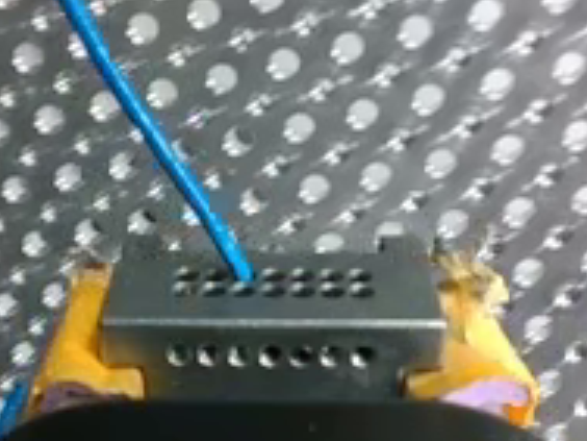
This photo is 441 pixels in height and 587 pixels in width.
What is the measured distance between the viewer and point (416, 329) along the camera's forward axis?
120 mm

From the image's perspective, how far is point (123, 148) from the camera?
1.075 feet

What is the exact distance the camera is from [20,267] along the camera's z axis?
34.9 cm

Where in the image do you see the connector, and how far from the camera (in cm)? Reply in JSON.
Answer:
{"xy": [266, 317], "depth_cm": 12.0}

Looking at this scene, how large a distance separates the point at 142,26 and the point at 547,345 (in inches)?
6.86

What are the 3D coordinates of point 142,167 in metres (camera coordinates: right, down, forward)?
(-0.053, -0.019, 0.329)

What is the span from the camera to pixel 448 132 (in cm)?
30.7

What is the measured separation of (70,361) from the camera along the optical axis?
0.122 meters

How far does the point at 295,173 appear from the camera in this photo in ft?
1.050

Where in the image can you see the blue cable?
[107, 64]

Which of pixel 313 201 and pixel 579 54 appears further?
pixel 313 201

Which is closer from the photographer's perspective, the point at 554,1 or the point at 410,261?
the point at 410,261

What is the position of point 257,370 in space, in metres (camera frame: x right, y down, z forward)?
(-0.005, 0.020, 0.123)

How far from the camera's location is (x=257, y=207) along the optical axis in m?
0.327

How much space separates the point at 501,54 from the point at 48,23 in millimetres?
148

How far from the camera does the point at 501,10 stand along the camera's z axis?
0.959 feet

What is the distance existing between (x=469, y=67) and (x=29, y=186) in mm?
159

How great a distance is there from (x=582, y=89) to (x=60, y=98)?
0.172m
